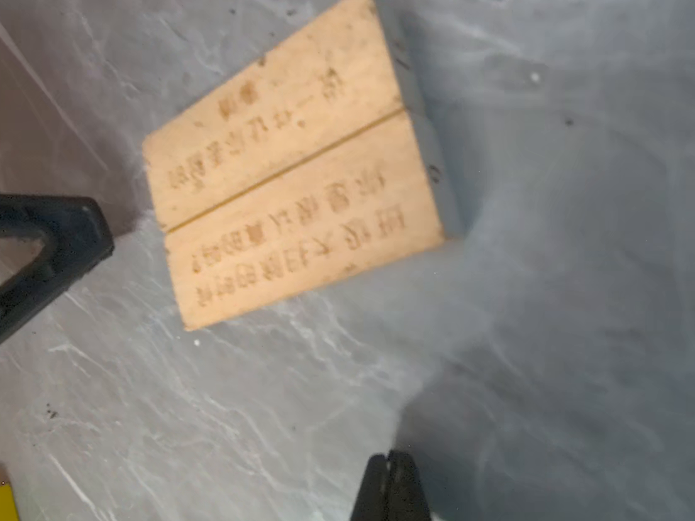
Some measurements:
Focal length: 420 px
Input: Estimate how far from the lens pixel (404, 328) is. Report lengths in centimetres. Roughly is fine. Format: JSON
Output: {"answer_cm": 10}
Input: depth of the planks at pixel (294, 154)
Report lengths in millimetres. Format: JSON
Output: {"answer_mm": 91}
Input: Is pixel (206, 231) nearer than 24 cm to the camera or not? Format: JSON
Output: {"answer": true}
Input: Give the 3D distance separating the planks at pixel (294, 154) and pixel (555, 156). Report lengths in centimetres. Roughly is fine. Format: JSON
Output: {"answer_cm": 5}
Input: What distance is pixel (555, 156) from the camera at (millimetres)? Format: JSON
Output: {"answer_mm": 77}
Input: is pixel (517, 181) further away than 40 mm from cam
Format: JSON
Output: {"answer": true}
